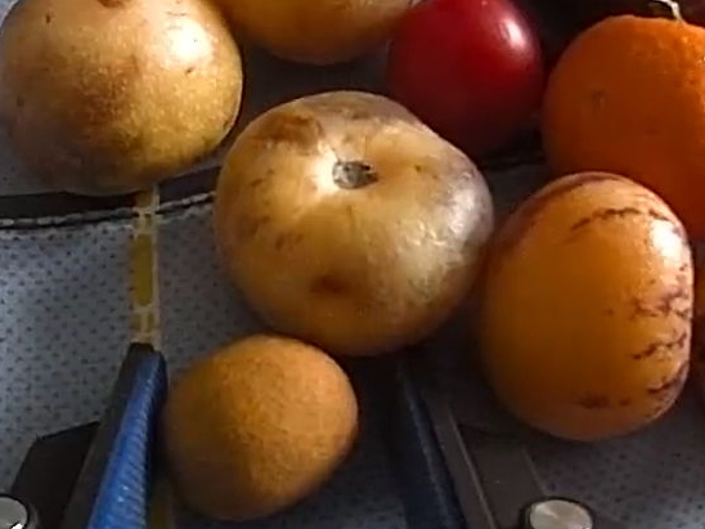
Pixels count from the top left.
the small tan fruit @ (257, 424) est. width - 28 millimeters.
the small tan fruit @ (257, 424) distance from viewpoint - 101 millimeters.
